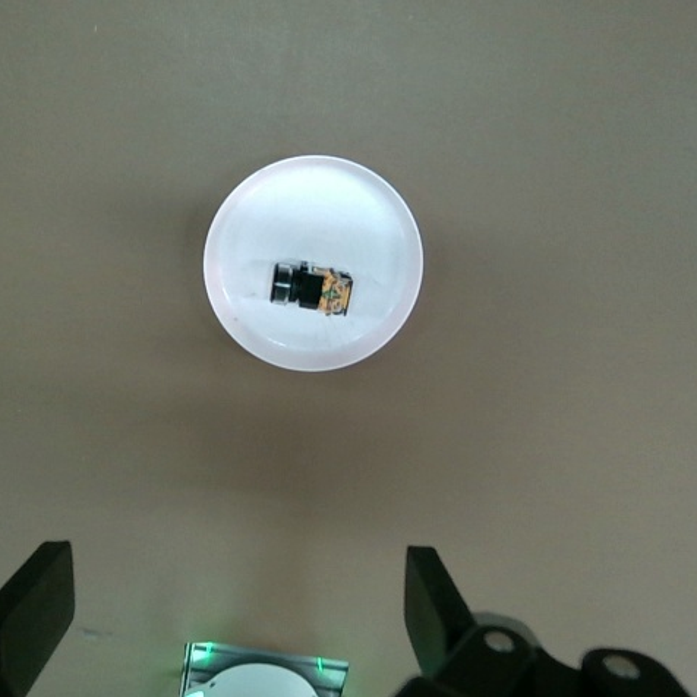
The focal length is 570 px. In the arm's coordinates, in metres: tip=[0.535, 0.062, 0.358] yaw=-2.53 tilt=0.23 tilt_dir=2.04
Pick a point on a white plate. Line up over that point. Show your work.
White plate: pixel (322, 211)
Spot straight below the gripper: (277, 290)
Gap right in the image ~ 0.039 m
Gap up in the image ~ 0.062 m
Image right, in the arm's axes = (cos(yaw), sin(yaw)) = (cos(-2.53), sin(-2.53)) = (-0.819, -0.574)
Image up, in the arm's axes = (-sin(yaw), cos(yaw)) = (0.574, -0.819)
Move = gap right * image right + gap up * image up = 0.039 * (-0.819, -0.574) + 0.062 * (0.574, -0.819) = (0.004, -0.073) m
Target = tip + move = (0.535, 0.062) + (0.004, -0.073) = (0.539, -0.011) m
Length of the move = sqrt(0.004**2 + (-0.073)**2) = 0.073 m
Lined up already (within 0.02 m)? 0.073 >= 0.02, so no
